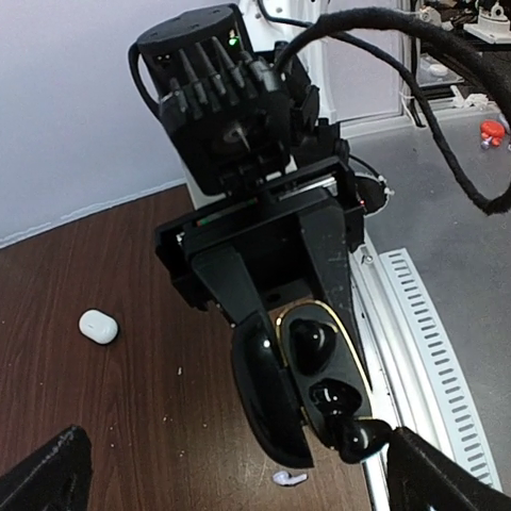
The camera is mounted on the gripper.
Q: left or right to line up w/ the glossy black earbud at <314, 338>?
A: right
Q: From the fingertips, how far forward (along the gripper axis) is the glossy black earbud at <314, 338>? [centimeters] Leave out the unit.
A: 3.1
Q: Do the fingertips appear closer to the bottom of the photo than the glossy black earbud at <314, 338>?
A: yes
